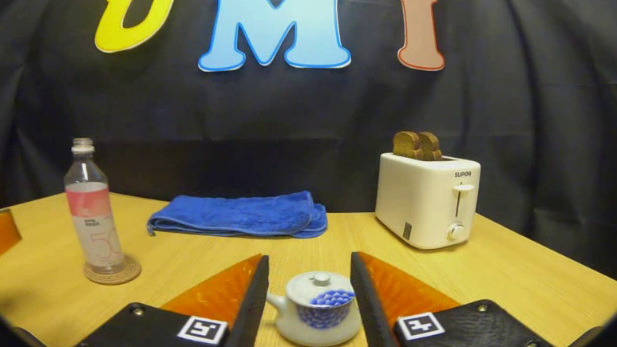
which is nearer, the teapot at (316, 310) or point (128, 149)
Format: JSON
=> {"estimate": "teapot at (316, 310)"}
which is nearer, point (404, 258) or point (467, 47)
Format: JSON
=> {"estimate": "point (404, 258)"}
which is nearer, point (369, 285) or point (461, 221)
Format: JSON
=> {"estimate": "point (369, 285)"}
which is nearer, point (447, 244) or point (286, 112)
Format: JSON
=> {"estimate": "point (447, 244)"}
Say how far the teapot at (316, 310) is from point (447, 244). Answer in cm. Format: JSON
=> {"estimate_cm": 30.0}
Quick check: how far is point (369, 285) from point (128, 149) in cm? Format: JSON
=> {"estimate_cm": 66.7}
